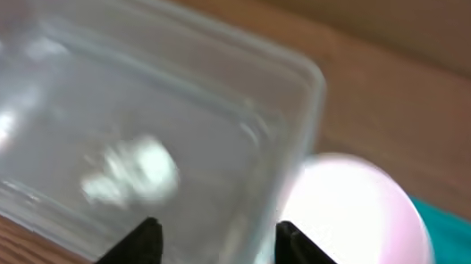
jaw tips to the crumpled scrap forward along the tool axis (centimetres) = 15.7
the crumpled scrap side relative to gripper (left/right) = left
